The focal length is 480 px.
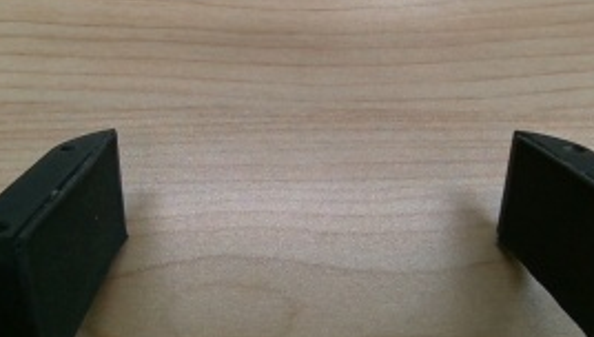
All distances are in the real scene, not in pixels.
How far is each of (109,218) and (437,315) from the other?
0.220 feet

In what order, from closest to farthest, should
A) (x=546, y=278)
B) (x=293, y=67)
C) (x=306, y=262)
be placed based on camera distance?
(x=546, y=278), (x=306, y=262), (x=293, y=67)

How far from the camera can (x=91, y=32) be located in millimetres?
127

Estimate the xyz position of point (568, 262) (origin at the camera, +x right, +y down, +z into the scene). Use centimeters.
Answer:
(4.3, 1.5, 7.9)

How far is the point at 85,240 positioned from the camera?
7.6 cm

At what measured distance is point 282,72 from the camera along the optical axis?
0.124m

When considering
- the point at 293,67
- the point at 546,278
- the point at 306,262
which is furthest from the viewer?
the point at 293,67

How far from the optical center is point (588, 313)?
0.076 meters

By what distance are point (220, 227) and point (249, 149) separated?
0.065 ft

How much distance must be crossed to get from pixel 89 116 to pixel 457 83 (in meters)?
0.094

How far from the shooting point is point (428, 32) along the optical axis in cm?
13.1

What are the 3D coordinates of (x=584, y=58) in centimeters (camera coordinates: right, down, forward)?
(7.6, -2.9, 13.0)

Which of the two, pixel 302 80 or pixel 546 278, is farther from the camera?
pixel 302 80

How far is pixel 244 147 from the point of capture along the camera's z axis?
0.377ft

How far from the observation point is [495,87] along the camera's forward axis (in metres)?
0.125

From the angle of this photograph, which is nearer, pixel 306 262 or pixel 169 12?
pixel 306 262

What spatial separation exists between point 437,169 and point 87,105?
0.087 meters

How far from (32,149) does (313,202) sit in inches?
2.70

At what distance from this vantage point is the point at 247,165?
0.113 metres

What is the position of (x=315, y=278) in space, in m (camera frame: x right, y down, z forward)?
(0.004, 0.023, 0.103)

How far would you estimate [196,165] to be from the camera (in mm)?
112

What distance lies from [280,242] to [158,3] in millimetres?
77
